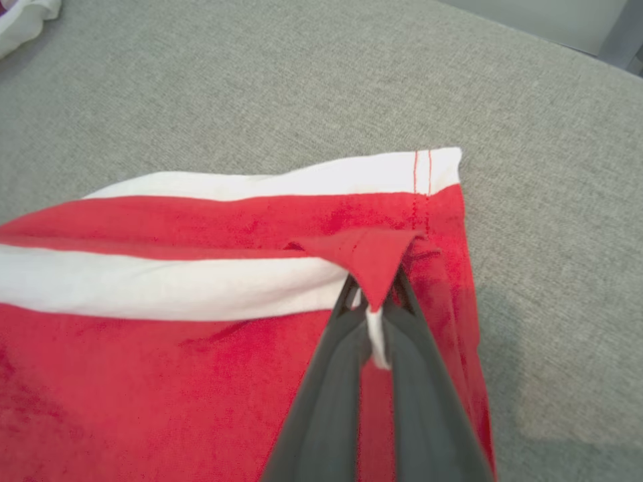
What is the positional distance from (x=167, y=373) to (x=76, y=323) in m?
0.046

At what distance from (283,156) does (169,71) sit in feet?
0.303

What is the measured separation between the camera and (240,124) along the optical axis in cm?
16.1

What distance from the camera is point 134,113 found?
7.20 inches

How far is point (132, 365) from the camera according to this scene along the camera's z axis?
0.129 metres

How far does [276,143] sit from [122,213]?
0.069 m

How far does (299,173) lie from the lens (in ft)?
0.447

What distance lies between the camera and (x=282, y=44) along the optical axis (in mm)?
172

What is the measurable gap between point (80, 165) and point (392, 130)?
0.528 feet

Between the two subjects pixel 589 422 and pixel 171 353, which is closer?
pixel 589 422

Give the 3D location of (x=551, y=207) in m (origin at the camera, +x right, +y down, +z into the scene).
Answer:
(0.083, -0.012, 0.110)

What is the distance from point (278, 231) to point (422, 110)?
3.15 inches

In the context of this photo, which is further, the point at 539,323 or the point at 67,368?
the point at 67,368

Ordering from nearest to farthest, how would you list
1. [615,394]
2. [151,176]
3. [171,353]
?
[615,394]
[171,353]
[151,176]

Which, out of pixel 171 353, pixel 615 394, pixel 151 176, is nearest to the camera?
pixel 615 394

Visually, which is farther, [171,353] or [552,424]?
[171,353]

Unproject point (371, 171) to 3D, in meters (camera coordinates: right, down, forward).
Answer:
(0.020, -0.027, 0.129)

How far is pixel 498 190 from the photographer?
0.385 ft

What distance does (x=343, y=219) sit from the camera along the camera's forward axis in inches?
4.90

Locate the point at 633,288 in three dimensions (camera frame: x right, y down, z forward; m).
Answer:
(0.103, 0.016, 0.095)

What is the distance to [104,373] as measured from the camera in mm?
131

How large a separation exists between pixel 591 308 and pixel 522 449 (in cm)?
5.0

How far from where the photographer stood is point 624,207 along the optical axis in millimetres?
103
